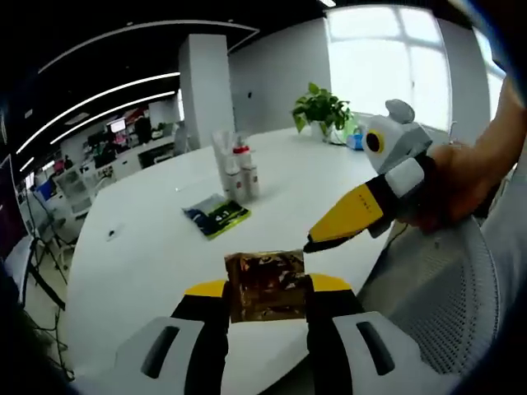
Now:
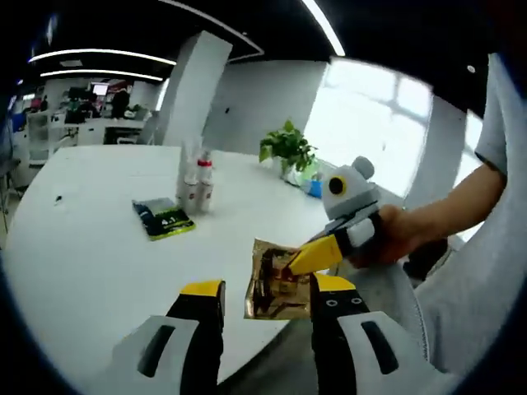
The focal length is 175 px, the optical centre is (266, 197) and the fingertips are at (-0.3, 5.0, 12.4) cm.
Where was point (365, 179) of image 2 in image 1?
[403, 125]
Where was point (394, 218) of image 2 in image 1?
[451, 159]
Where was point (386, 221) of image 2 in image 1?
[442, 164]
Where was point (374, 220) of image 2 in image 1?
[422, 162]
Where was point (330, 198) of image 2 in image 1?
[372, 155]
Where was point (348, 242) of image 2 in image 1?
[391, 192]
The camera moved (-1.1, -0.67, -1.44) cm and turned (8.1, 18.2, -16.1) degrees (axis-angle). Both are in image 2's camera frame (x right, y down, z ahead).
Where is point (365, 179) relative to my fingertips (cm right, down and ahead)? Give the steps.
Same point in image 1: (403, 125)
Lens distortion: too large to triangulate
Estimated depth ≈ 20.5 cm
Right of the camera ≈ 13.0 cm
Down from the camera ≈ -2.4 cm
From the fingertips = (right, down, depth) - fingertips = (13.0, -2.4, 20.5) - (-0.3, 5.0, 12.4) = (13.3, -7.4, 8.1) cm
Between the fingers? no
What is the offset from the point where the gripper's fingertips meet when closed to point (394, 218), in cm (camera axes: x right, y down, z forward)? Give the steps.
Same point in image 1: (451, 159)
Lens distortion: too large to triangulate
Estimated depth ≈ 18.1 cm
Right of the camera ≈ 16.4 cm
Down from the camera ≈ 2.7 cm
From the fingertips = (right, down, depth) - fingertips = (16.4, 2.7, 18.1) - (-0.3, 5.0, 12.4) = (16.7, -2.3, 5.7) cm
Between the fingers? no
